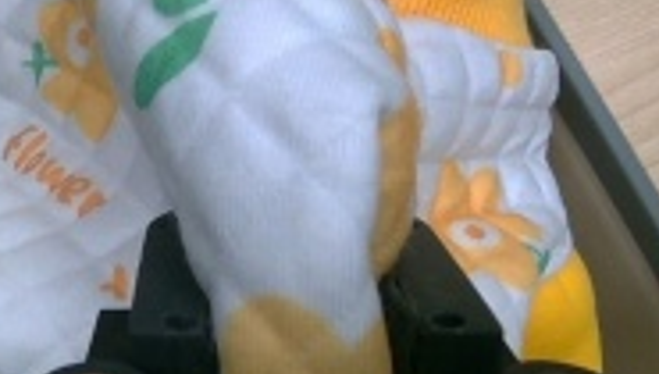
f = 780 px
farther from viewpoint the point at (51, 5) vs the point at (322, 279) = point at (51, 5)
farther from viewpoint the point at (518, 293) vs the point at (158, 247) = point at (518, 293)
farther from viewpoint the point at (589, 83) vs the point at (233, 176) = point at (589, 83)
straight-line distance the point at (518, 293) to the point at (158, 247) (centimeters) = 6
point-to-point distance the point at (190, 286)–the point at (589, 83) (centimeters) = 14
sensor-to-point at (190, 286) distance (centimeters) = 8
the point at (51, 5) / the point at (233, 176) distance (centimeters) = 7
